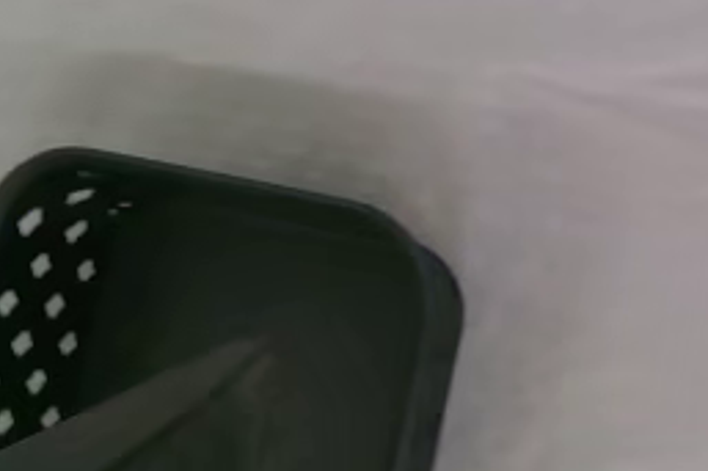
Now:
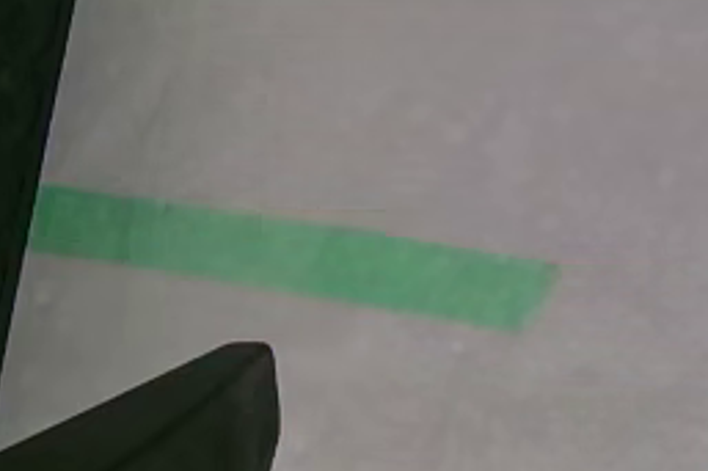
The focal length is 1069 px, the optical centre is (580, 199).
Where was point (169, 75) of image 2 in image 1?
[543, 447]
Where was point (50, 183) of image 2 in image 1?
out of view
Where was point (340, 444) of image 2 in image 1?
out of view
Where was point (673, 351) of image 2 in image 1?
out of view
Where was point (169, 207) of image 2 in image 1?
out of view
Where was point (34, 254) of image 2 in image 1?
out of view
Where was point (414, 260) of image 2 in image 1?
out of view
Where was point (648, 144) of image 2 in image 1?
out of view
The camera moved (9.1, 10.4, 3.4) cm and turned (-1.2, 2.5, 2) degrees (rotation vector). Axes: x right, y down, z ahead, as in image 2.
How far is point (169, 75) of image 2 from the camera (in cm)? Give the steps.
Same point in image 1: (543, 447)
Lens distortion: small
With the camera's turn undone = (543, 447) rotated by (1.2, -2.5, -2) degrees = (505, 426)
Shift in y = 426 − 75 = 351 px
Pixels from centre = 426 − 199 = 227 px
Depth = (focal length × move down − pixels from centre × move ahead) ÷ shift = (1069 × 10.4 − 227 × 3.4) ÷ 351 = (11117.6 − 771.8) ÷ 351 = 10345.8 ÷ 351 = 29.5 cm
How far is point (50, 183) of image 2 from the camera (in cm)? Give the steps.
Same point in image 1: out of view, so can't triangulate
Estimated depth ≈ 29.6 cm
